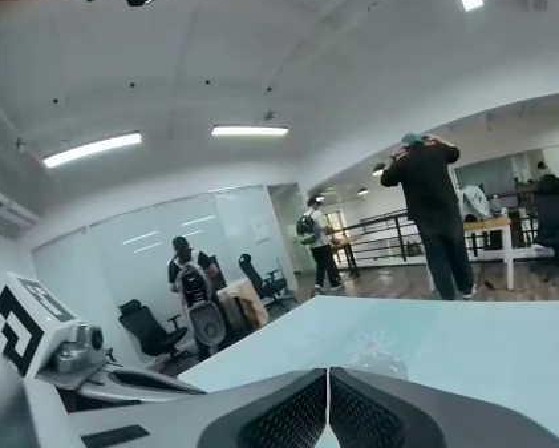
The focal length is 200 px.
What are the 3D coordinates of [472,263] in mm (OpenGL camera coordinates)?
(2618, -429, -1935)

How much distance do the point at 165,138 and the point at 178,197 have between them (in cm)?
111.1

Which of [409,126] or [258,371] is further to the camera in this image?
[409,126]

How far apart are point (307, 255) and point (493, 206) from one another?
12.279 feet

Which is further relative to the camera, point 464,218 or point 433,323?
point 464,218

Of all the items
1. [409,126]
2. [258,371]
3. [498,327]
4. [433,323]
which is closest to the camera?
[498,327]

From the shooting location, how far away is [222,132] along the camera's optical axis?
278.7 centimetres

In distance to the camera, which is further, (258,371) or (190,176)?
(190,176)

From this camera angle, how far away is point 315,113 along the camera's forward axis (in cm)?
399.7

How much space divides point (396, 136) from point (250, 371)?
343.2cm

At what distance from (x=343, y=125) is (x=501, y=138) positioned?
4.504 meters

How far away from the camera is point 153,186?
10.942ft

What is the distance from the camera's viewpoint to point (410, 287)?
211.8 centimetres

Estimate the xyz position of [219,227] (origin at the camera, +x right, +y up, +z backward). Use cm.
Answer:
(-105.5, -5.3, -367.7)

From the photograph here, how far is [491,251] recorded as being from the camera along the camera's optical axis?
5.893 feet

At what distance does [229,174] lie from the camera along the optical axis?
3.953 metres

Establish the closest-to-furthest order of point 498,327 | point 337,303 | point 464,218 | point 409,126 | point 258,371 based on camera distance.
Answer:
point 498,327 → point 258,371 → point 337,303 → point 464,218 → point 409,126

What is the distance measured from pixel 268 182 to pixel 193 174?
1.439m

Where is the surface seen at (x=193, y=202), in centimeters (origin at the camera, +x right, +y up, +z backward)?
(-148.1, 38.9, -356.9)

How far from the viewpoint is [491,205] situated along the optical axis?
1.570 meters

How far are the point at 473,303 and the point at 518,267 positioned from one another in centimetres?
231.3

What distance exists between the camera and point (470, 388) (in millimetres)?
174

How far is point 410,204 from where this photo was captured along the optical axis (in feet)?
4.995
